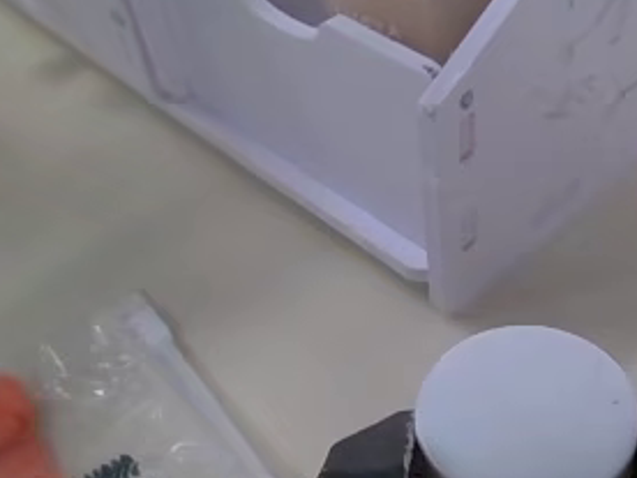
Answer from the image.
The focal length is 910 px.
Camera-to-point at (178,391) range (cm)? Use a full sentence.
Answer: The distance between the lens and the point at (178,391) is 23.0 cm.
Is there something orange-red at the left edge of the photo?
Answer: Yes, near the bottom left.
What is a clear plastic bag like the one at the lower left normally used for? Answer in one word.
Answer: Packaging
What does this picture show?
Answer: A pale surface holds a white box-like structure, a clear plastic bag with a thin white item, and part of an orange-red object, with a round white-topped piece in the foreground.
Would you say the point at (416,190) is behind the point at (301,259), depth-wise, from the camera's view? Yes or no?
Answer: No
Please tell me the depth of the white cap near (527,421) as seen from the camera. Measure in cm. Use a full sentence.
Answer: The distance from the camera to the white cap near (527,421) is 8.3 cm.
